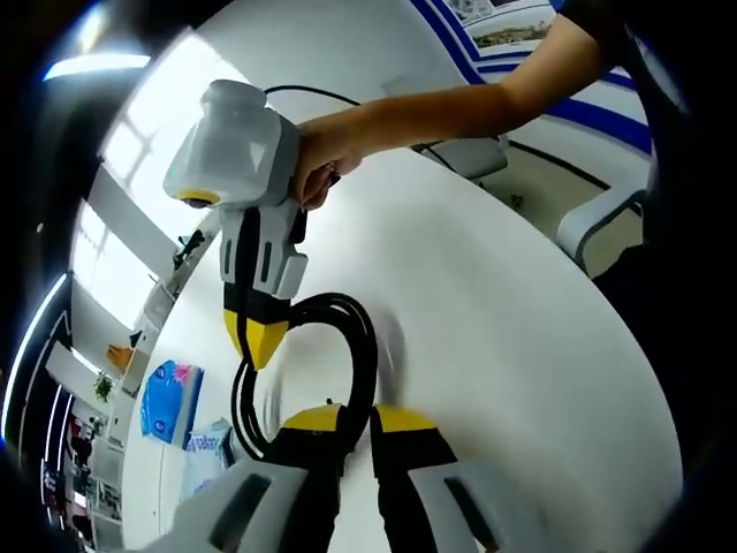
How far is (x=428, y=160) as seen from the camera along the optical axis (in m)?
0.31

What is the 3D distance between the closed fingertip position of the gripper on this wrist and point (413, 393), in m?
0.03

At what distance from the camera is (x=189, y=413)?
24.2 cm

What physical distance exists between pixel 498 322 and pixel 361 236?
186 millimetres

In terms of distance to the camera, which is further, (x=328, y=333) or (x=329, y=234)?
(x=329, y=234)

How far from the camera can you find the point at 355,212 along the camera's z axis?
32.5 cm

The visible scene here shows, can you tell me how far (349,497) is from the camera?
106mm

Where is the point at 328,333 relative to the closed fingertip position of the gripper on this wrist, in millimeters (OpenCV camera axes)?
(-28, -16, 80)

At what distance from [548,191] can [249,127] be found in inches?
65.29

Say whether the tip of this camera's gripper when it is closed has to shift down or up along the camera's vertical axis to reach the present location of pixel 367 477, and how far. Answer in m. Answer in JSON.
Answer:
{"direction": "down", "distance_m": 0.055}

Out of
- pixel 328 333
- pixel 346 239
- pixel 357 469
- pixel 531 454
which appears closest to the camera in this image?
pixel 531 454

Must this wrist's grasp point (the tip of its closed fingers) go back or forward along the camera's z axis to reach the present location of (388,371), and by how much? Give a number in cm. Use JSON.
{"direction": "forward", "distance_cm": 2.6}

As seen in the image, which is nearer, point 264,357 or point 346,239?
point 264,357

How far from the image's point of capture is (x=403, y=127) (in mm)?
175

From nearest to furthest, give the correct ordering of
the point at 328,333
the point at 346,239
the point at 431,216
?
the point at 328,333 → the point at 431,216 → the point at 346,239

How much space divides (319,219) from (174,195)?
0.964 ft

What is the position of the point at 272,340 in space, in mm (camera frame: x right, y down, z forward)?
(-69, 36, 172)

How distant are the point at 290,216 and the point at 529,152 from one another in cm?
216.1

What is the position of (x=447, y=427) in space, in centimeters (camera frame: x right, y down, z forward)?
(4.3, 7.1, 10.8)

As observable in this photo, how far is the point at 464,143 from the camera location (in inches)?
37.31

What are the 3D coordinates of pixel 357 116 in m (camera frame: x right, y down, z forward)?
(-0.006, -0.140, 0.158)

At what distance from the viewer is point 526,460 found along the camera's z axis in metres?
0.07

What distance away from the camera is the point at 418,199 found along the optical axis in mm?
257

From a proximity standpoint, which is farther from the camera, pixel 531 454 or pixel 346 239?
pixel 346 239

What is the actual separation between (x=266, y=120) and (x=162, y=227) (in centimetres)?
299.8

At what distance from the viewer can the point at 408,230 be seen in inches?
9.10

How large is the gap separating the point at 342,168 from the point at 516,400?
209 millimetres
